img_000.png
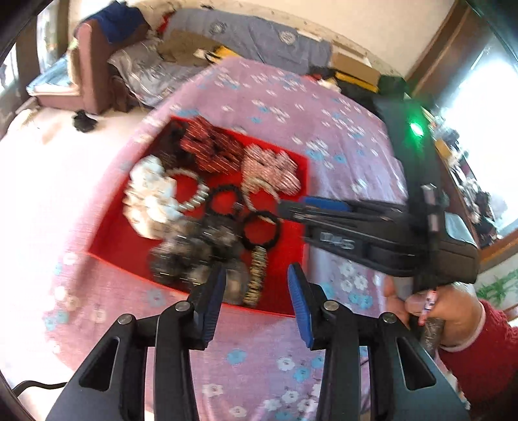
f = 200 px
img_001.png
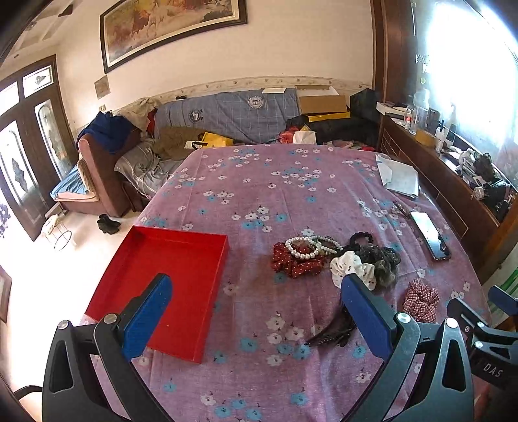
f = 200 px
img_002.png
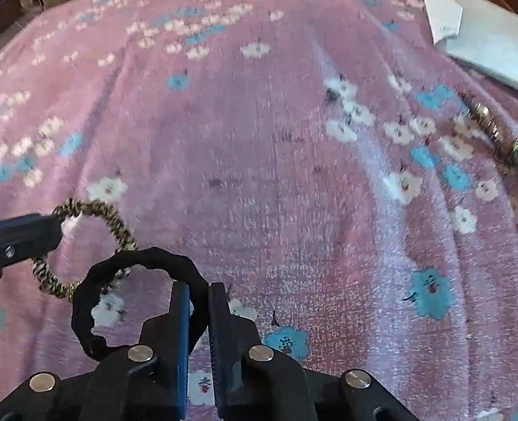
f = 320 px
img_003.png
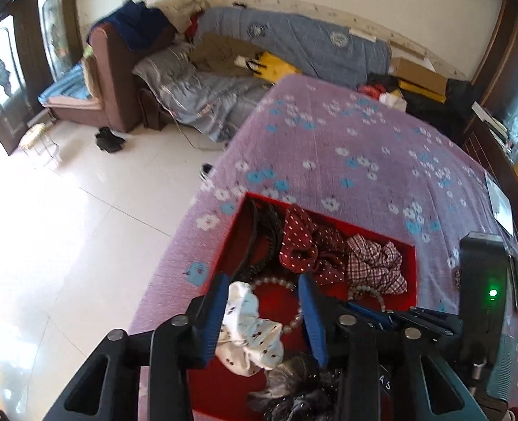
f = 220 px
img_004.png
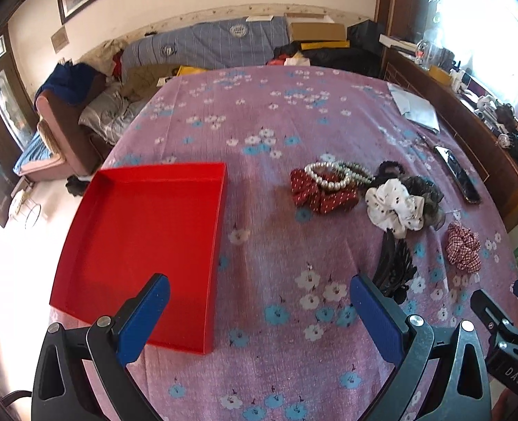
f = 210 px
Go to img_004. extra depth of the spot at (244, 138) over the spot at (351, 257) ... 12.7 cm
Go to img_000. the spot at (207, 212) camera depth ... 24.1 cm
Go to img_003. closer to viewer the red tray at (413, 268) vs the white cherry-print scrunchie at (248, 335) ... The white cherry-print scrunchie
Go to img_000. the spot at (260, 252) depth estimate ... 20.3 cm
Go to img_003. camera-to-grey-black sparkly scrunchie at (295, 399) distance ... 12.6 cm
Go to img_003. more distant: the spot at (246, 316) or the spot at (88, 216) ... The spot at (88, 216)
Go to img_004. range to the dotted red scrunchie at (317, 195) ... 25.8 cm
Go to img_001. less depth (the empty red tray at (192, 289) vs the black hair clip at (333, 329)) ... The black hair clip
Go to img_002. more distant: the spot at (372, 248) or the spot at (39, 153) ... The spot at (39, 153)
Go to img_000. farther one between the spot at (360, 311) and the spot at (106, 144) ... The spot at (106, 144)
